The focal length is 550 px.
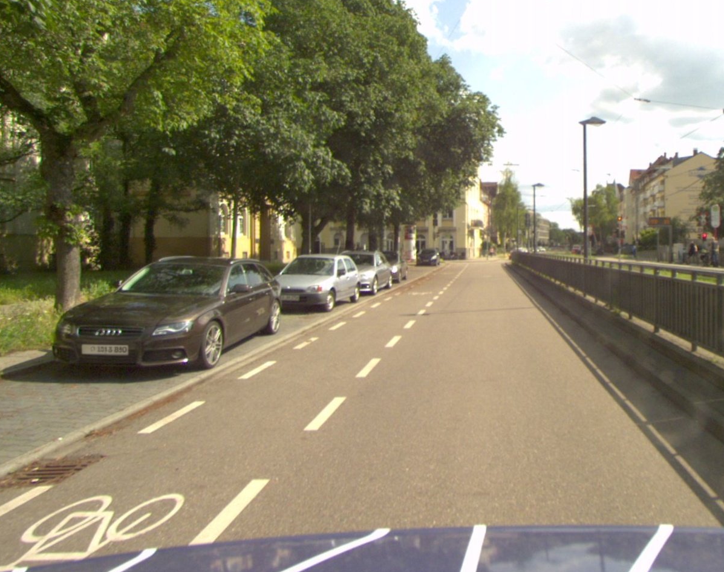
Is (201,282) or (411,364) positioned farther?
(201,282)

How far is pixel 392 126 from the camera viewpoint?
2225 cm

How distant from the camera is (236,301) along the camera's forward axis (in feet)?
28.6

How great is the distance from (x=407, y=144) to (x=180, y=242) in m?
25.9

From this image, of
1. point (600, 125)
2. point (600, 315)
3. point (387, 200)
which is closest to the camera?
point (600, 315)

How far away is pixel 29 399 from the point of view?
7267mm

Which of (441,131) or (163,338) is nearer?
(163,338)

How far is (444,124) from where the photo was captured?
81.0 ft

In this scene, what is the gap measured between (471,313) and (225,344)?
6.72 meters

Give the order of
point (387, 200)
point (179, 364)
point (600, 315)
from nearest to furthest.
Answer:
point (179, 364)
point (600, 315)
point (387, 200)

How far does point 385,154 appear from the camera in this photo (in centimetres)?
2174

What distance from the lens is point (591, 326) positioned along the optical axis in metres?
9.93

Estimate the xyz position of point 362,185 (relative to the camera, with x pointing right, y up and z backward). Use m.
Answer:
(0.28, 4.07, -22.52)

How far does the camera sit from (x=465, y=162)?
80.2 feet

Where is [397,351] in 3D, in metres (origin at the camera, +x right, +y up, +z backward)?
(0.70, -1.06, -9.22)

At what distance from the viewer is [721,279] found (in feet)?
76.5

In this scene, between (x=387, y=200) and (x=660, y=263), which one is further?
(x=660, y=263)

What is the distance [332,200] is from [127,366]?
1655 centimetres

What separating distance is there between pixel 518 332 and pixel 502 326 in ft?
2.75

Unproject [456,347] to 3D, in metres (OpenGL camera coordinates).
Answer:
(1.68, -1.03, -9.19)

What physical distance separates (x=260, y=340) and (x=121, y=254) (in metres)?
29.9

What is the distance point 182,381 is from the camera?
8052 mm

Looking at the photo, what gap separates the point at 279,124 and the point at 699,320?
41.6 feet
